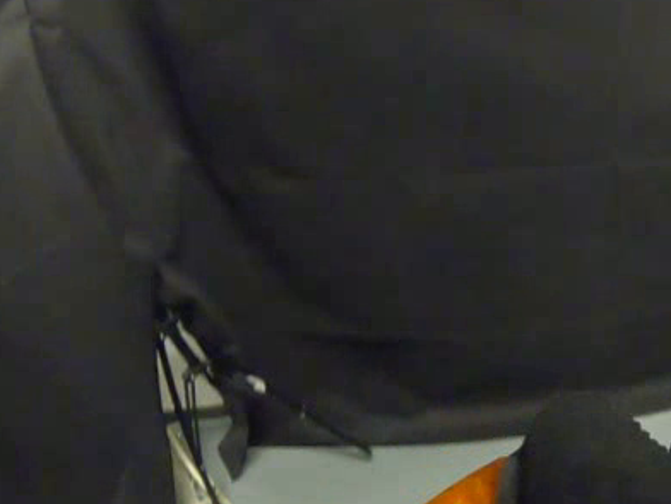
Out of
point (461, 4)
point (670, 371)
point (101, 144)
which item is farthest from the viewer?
point (670, 371)

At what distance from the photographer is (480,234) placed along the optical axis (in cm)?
82.7

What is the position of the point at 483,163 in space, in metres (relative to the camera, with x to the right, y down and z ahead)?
(0.211, -0.145, 0.759)

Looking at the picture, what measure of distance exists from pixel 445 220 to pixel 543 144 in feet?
0.654

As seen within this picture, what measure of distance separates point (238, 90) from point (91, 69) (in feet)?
0.811

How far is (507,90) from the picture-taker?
2.254 feet

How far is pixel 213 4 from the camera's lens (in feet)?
2.332

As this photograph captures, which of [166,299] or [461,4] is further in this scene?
[166,299]

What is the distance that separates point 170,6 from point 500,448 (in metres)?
1.080

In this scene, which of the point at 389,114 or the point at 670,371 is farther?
the point at 670,371

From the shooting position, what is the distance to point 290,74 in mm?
747

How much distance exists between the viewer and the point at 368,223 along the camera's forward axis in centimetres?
85.6

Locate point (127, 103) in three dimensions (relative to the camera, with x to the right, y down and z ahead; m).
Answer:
(-0.347, -0.245, 0.801)

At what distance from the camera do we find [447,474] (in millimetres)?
1009

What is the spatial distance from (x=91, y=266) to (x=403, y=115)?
529 mm

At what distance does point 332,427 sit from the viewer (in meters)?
1.109

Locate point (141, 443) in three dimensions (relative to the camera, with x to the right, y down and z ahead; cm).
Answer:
(-36.3, 36.2, 86.0)

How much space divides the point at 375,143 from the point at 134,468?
0.729 meters

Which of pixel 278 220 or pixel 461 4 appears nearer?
pixel 461 4

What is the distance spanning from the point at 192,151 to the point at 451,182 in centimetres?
42.3

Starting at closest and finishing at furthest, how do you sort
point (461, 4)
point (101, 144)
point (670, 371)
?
point (461, 4) < point (101, 144) < point (670, 371)

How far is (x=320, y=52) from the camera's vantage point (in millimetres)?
717

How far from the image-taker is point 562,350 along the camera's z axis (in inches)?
37.30
